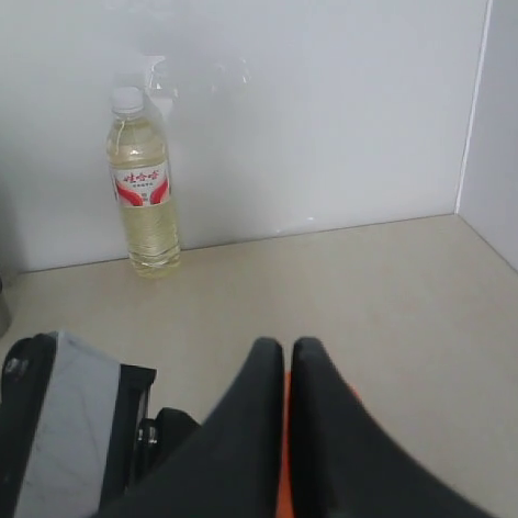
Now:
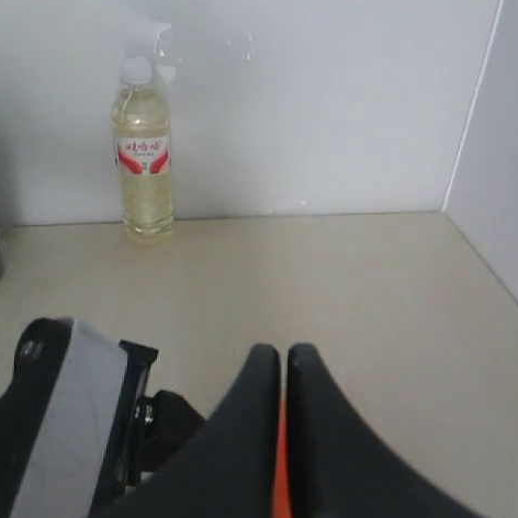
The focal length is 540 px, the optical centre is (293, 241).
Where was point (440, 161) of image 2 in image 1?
[448, 162]
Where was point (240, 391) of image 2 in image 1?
on the gripper
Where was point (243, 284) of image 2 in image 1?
[257, 309]
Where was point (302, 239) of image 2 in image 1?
[314, 256]
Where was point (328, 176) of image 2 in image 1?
[334, 189]
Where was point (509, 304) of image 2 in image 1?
out of view
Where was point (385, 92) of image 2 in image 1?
[383, 97]
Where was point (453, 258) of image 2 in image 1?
[473, 260]
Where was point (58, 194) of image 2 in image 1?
[61, 236]
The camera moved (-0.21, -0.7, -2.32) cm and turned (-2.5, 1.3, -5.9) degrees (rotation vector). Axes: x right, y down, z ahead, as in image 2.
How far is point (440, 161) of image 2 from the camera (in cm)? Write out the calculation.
In image 1: (448, 162)
Lens distortion: small
With the camera's turn undone = (448, 162) rotated by (2.5, -1.3, 5.9) degrees = (444, 154)
Disparity in y = 154 - 161 = -7 px, too small to triangulate
Estimated depth ≈ 75.7 cm
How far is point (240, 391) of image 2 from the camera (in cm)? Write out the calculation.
In image 1: it moves with the camera, so can't triangulate
Estimated depth ≈ 9.3 cm
